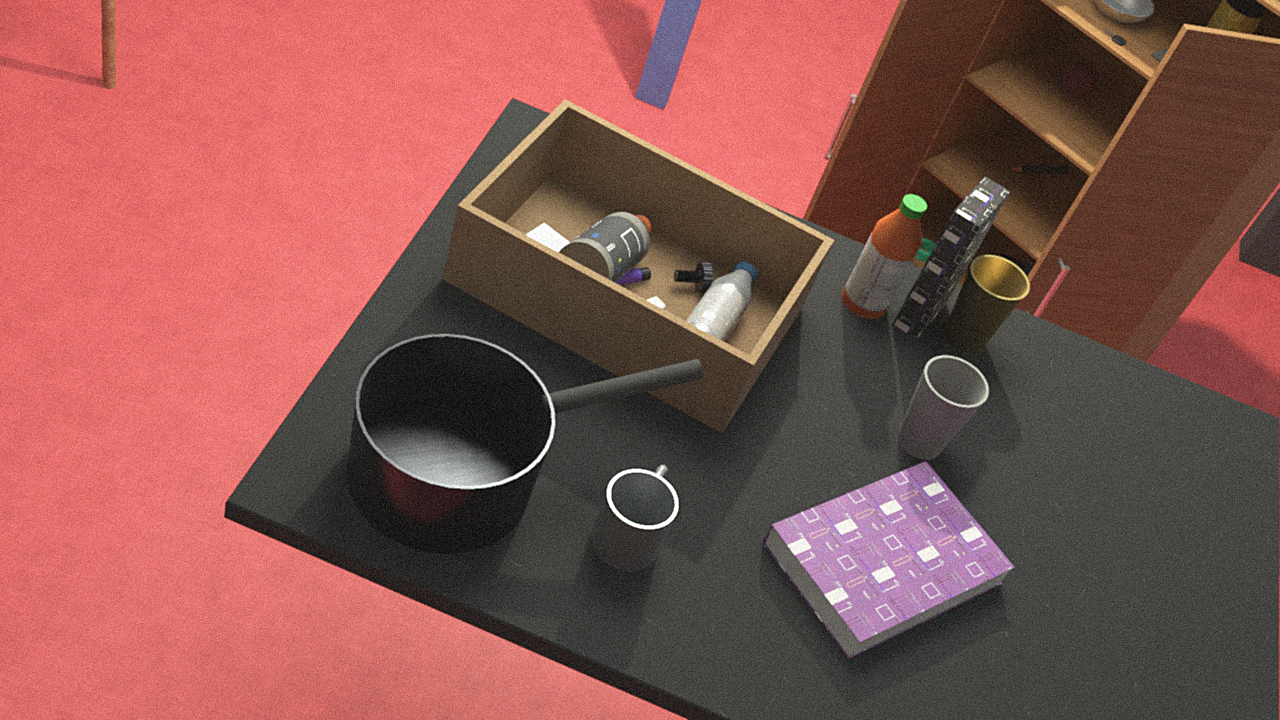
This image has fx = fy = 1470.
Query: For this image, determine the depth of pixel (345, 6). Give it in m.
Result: 3.60m.
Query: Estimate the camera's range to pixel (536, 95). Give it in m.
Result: 3.55m.
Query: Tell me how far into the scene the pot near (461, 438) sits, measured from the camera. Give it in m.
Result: 1.59m.
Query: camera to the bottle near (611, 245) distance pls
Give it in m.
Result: 1.72m.
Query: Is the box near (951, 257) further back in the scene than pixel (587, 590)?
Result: Yes.
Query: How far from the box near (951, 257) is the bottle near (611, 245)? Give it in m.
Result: 0.42m.
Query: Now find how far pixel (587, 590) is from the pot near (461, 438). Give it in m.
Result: 0.22m.
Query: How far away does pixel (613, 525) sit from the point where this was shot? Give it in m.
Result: 1.49m.
